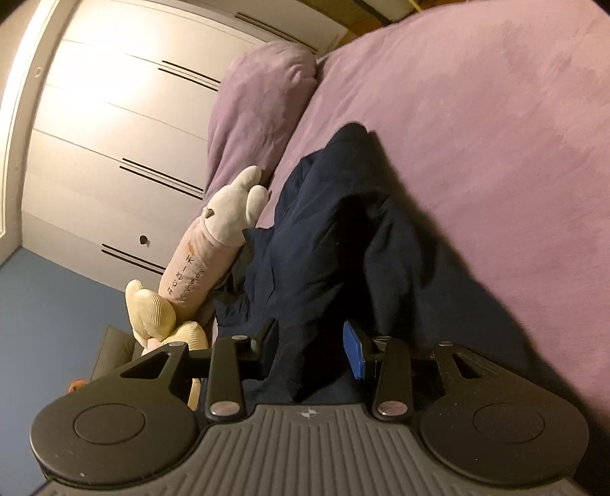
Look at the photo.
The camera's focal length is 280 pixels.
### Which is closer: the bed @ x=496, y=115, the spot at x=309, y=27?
The bed @ x=496, y=115

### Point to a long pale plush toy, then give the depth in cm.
x=214, y=244, 66.6 cm

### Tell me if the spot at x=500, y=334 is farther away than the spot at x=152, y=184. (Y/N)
N

